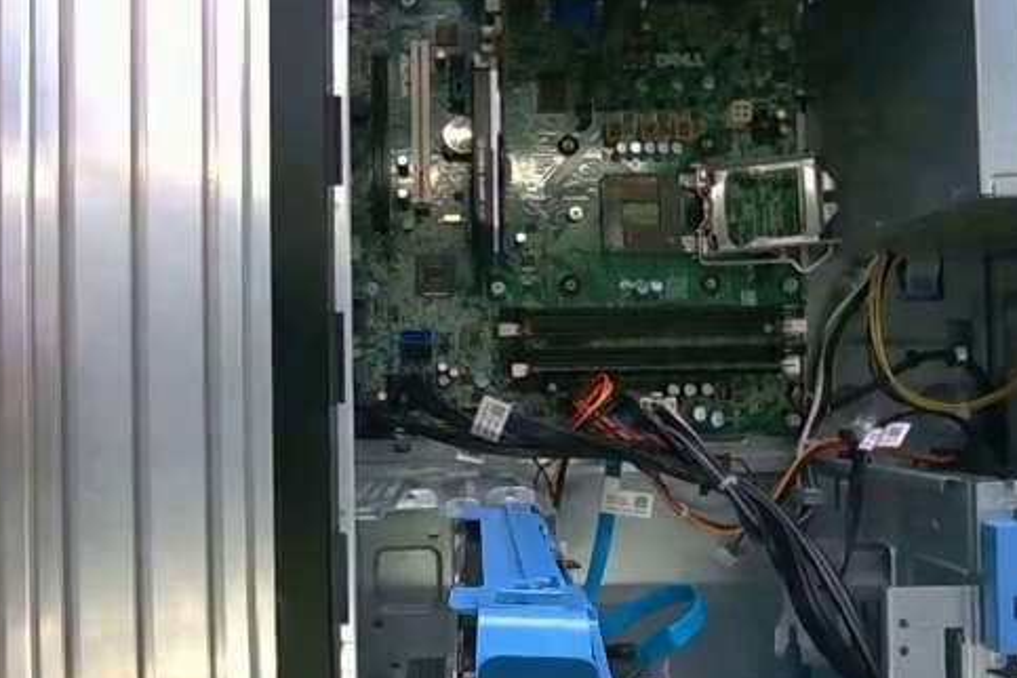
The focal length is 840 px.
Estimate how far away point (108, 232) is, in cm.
45.9
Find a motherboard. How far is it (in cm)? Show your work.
Location: (544, 241)
Edge pixels: (570, 403), (581, 26)
Size in the image = √((581 − 570)² + (403 − 26)²) = 377 px
True size ≈ 20.3 cm
Depth = focal length × true size / size in the image = 840 × 20.3 / 377 = 45.2 cm
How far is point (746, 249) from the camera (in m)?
0.43
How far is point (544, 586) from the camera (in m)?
0.15
